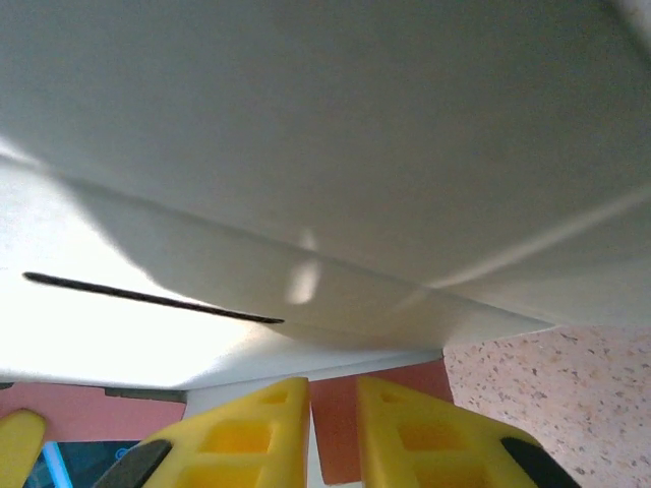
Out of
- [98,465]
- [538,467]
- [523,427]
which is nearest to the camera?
[538,467]

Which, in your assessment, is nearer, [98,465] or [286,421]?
[286,421]

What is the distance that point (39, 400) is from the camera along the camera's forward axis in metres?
0.191

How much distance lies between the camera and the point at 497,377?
20.2cm

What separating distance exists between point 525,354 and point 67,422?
0.747 feet

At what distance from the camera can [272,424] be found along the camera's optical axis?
6.9cm

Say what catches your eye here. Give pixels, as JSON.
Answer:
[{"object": "paper box", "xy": [305, 153]}]

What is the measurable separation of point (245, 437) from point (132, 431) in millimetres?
178

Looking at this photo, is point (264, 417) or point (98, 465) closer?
point (264, 417)

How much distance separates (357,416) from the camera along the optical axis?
9.3cm

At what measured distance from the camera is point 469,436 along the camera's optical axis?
0.064 meters

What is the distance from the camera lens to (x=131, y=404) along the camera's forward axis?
211mm

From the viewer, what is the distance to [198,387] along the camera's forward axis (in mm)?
211

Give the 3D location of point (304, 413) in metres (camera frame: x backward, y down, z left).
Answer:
(-0.077, 0.032, 0.004)

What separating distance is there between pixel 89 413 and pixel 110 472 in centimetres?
17.9

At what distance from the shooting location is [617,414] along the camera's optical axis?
16.2 cm

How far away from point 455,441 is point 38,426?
21.1cm

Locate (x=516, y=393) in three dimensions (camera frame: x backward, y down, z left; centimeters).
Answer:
(-19.6, 7.2, -9.4)
